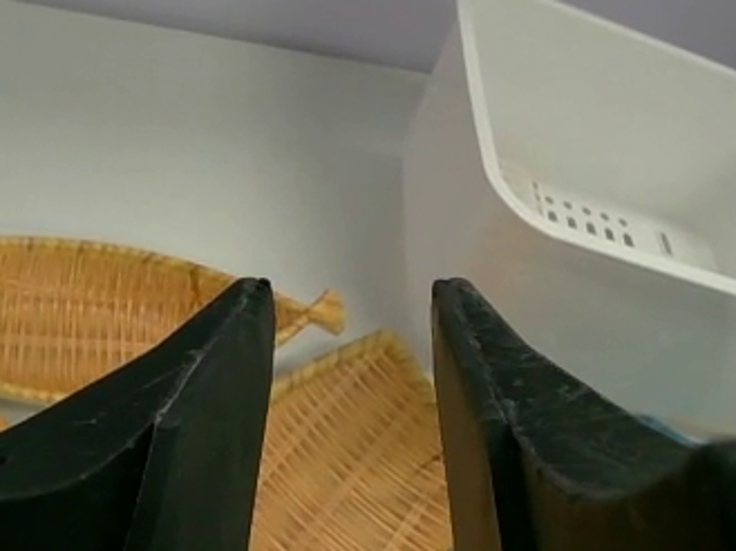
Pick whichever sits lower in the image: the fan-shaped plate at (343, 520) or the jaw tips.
The fan-shaped plate at (343, 520).

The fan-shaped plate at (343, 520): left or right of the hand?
Left.

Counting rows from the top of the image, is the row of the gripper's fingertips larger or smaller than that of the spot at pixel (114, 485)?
Smaller.

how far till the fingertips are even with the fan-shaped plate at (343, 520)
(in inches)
3 inches.

